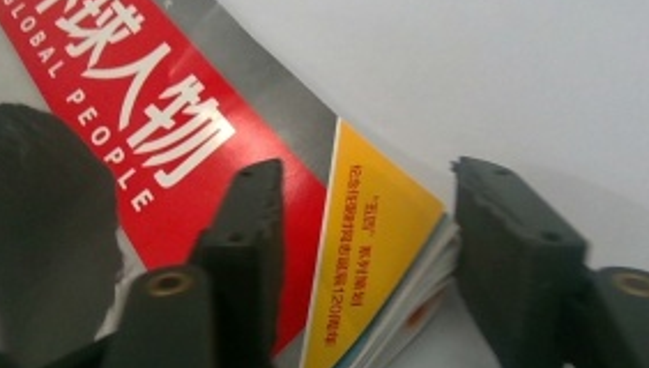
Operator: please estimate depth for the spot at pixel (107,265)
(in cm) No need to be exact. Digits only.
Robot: 14
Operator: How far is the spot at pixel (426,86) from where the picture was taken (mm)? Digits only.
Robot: 137
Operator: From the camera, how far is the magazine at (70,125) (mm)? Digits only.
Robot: 161
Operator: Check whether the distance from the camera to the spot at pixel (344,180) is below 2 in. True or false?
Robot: False
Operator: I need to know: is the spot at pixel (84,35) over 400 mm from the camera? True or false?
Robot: False
